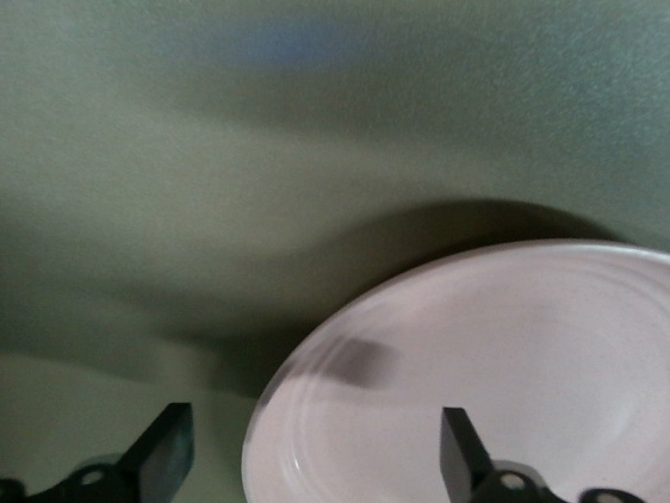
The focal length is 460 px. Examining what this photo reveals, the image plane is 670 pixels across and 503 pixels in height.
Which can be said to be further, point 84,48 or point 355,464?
point 355,464

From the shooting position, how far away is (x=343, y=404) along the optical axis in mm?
178

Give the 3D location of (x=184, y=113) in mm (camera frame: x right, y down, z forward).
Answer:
(-42, -38, 130)

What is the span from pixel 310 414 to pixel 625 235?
0.418ft

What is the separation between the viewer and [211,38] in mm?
122

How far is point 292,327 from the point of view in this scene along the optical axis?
0.17m

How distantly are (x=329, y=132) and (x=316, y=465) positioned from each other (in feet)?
0.44

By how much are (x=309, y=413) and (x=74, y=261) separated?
0.321 ft

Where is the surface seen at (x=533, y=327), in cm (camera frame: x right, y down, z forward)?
(7.1, 2.7, 16.3)

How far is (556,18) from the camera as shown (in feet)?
0.39

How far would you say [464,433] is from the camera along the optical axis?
0.427ft

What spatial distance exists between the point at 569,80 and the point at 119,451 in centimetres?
21.5

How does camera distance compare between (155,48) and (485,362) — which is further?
(485,362)

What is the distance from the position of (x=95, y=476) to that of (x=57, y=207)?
8.1 cm

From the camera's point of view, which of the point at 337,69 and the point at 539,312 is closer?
the point at 337,69

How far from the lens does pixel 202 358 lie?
0.561 feet

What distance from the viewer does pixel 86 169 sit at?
138 millimetres

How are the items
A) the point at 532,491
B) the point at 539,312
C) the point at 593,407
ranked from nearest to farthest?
the point at 532,491 → the point at 539,312 → the point at 593,407

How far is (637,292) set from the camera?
155 mm

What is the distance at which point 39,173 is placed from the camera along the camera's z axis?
0.14 m

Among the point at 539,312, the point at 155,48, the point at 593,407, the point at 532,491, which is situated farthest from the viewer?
the point at 593,407

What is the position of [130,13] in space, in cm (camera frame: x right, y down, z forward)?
(-5.2, -6.1, 11.9)

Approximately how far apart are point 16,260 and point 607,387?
0.22m
